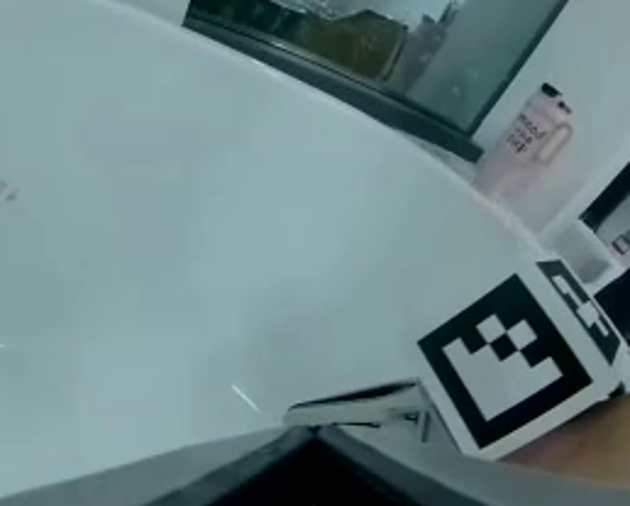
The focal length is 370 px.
the point at <103, 89> camera depth = 30.3 cm
camera depth of the point at <479, 140> = 97.7 cm
the point at <479, 250> range from camera = 41.0 cm
estimated 3D distance, the point at <79, 228> to the point at <103, 89> = 16.3 cm
depth to the point at <169, 233> = 41.9 cm
depth order the point at <64, 341> vs the point at <79, 228> - farther = the point at <64, 341>
